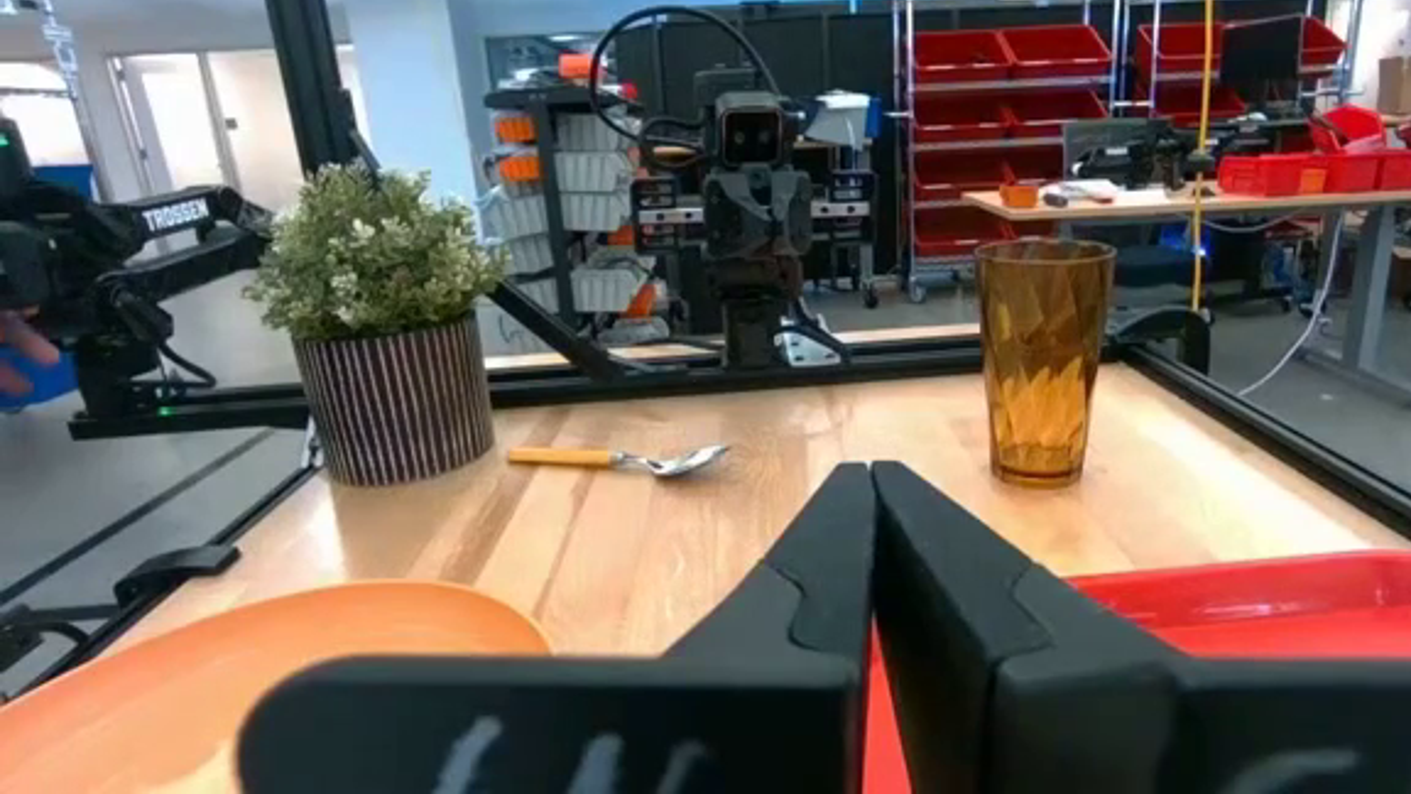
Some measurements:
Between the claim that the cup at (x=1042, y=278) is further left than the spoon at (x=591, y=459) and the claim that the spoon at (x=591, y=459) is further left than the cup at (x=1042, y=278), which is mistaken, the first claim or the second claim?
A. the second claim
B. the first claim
B

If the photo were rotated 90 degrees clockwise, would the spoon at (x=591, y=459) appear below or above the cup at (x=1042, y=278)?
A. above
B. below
A

